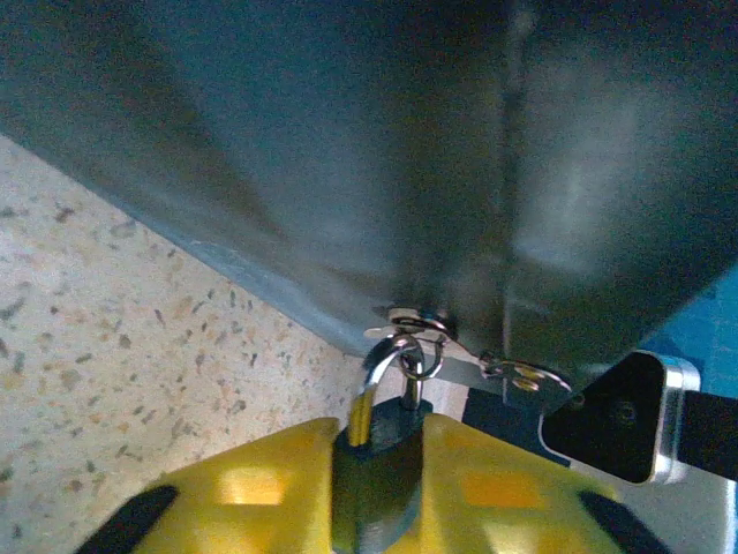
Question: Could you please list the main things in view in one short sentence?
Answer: In view are a padlock, yellow gripper fingers, a metal latch, a dark metal surface, a speckled pale surface and a black object with a silvery rim.

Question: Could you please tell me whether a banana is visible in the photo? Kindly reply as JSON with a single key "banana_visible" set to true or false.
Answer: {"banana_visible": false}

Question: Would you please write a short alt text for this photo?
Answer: Yellow gripper fingers hold a padlock beside a dark metal surface and a speckled pale surface.

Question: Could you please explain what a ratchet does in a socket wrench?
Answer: A ratchet lets the wrench drive a fastener in one direction while the handle swings back freely in the other.

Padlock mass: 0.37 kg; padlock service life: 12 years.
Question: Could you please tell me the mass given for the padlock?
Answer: The padlock's mass is given as 0.37 kg.

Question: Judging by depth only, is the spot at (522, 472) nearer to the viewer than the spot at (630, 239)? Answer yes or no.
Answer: No.

